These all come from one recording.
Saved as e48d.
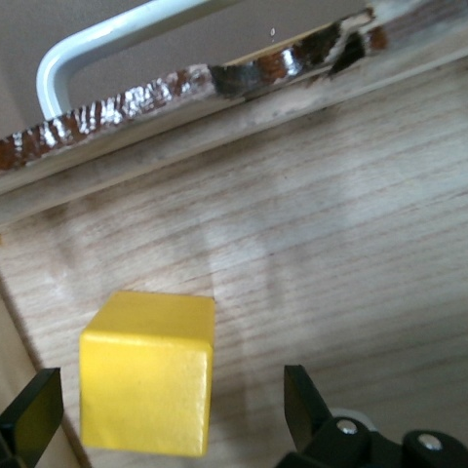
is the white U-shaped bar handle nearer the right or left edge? Left
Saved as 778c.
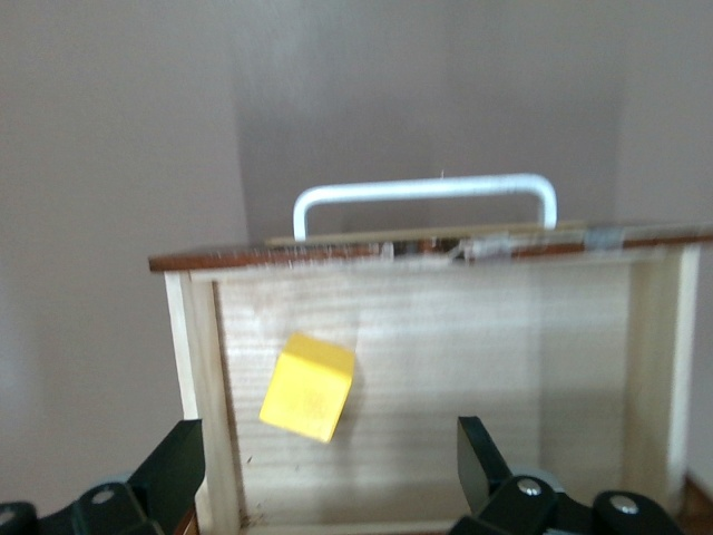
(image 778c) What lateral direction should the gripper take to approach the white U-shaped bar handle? Right
